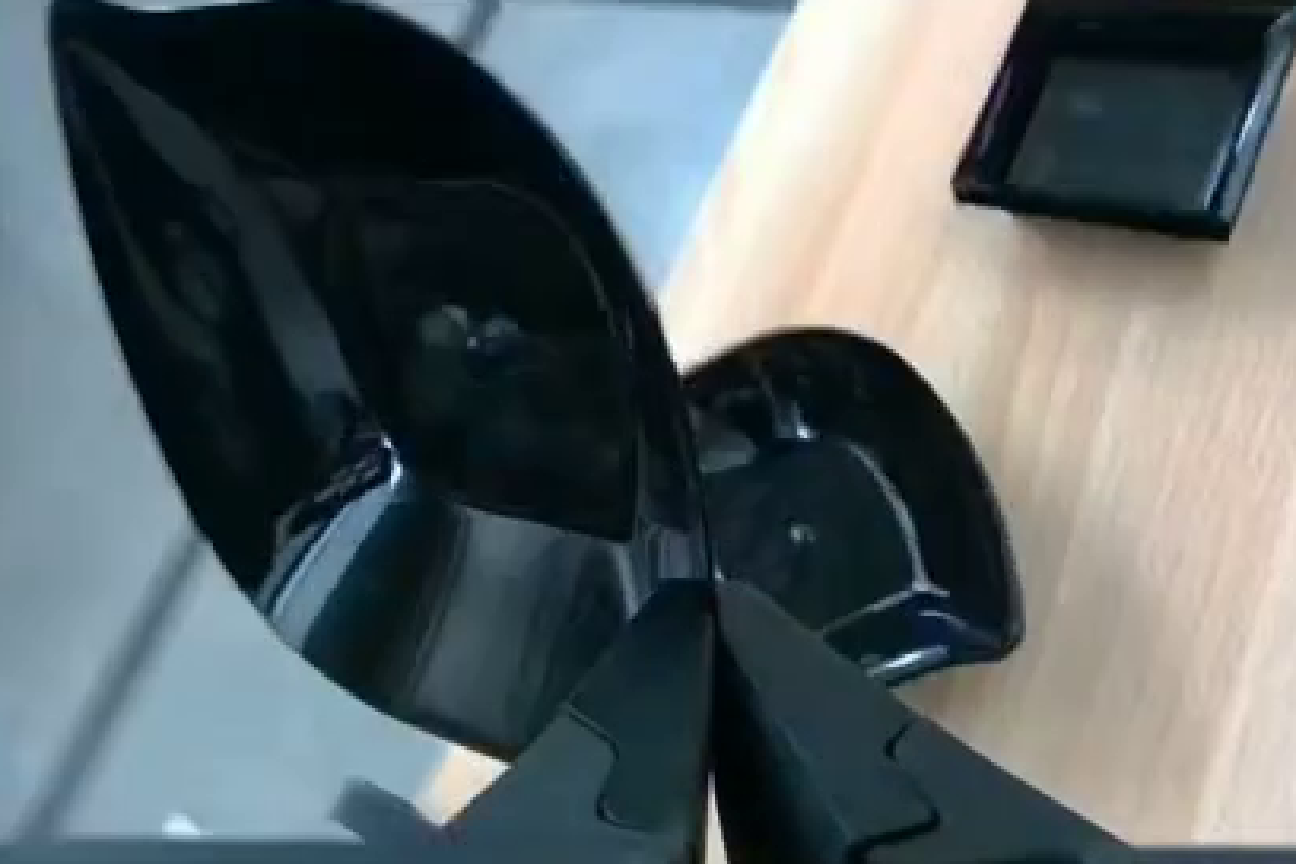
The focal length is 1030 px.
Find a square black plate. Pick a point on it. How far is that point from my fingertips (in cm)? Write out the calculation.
Where the fingertips would meet: at (721, 641), depth ~ 11.0 cm
Square black plate: at (1138, 87), depth ~ 24.0 cm
Forward = object depth - fingertip depth = 24.0 - 11.0 = 13.0 cm
Right of the fingertips ~ 11.1 cm
Down from the fingertips ~ -10.7 cm
Total distance = sqrt(forward**2 + right**2 + down**2) = sqrt(13.0**2 + 11.1**2 + (-10.7)**2) = 20.2 cm
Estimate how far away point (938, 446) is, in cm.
22.3
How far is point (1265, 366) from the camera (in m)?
0.221
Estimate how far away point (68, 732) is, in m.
1.781
